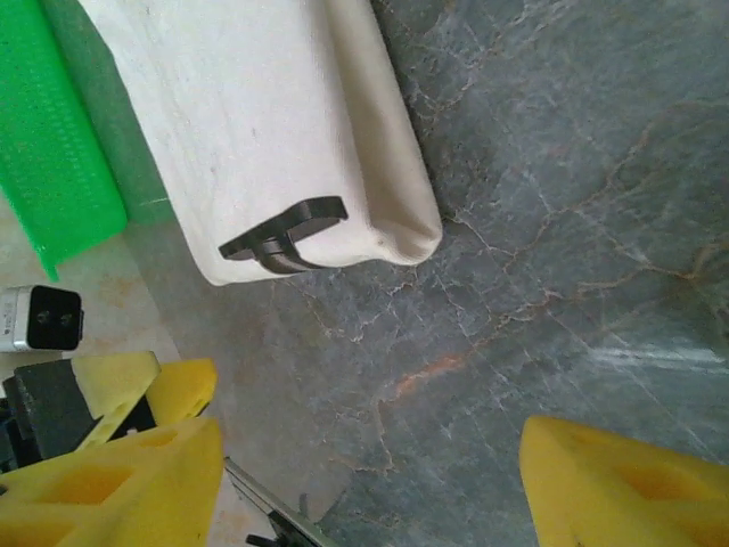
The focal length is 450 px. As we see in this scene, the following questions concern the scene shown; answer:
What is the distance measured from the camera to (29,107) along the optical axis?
0.422 metres

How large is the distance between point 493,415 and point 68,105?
50.9 centimetres

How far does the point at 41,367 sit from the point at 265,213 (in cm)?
17.5

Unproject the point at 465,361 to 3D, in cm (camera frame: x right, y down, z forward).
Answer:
(3.3, 3.2, 15.4)

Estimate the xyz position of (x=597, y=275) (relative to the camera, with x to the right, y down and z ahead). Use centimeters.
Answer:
(5.4, 0.1, 10.4)

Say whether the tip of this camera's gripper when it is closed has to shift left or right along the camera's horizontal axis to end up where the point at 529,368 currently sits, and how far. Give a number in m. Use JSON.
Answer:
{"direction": "right", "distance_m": 0.047}

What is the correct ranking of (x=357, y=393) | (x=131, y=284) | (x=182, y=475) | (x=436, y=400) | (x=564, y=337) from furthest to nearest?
(x=131, y=284), (x=357, y=393), (x=436, y=400), (x=564, y=337), (x=182, y=475)

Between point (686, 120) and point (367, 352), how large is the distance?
0.153 metres

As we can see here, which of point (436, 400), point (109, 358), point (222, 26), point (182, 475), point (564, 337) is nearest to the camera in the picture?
point (182, 475)

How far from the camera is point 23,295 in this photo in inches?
10.84

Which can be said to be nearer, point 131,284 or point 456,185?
point 456,185

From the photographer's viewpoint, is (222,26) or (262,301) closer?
(222,26)

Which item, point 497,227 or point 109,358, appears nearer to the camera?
point 497,227

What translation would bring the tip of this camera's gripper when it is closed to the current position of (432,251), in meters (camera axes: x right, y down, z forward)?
(0.018, -0.041, 0.039)

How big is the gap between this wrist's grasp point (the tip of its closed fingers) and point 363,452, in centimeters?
17.6

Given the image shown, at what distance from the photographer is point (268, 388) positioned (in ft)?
1.159

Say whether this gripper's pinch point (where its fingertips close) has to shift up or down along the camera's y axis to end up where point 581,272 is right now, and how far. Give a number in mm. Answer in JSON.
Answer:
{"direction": "up", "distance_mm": 34}

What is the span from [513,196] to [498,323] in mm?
41

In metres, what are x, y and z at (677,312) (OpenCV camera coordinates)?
(0.066, 0.009, 0.094)

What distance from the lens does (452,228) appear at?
0.134 metres

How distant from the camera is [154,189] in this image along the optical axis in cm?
38.4

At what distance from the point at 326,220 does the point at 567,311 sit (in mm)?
71

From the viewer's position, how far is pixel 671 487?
2.74 inches

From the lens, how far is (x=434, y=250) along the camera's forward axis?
0.471 ft

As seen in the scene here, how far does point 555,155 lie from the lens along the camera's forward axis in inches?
3.96

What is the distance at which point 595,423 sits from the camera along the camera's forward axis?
122mm
